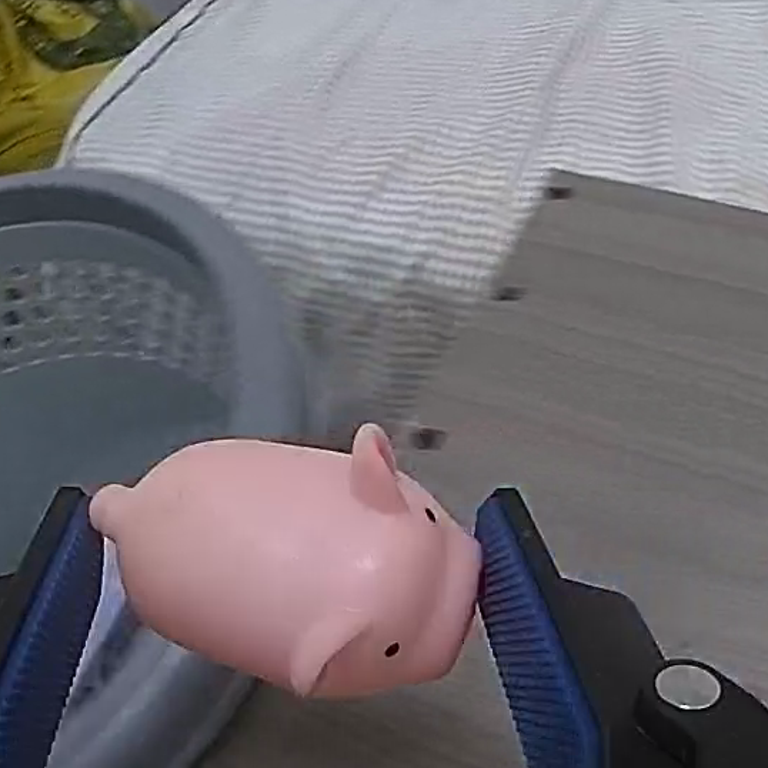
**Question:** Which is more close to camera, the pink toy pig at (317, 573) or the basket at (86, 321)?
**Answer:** The pink toy pig is in front.

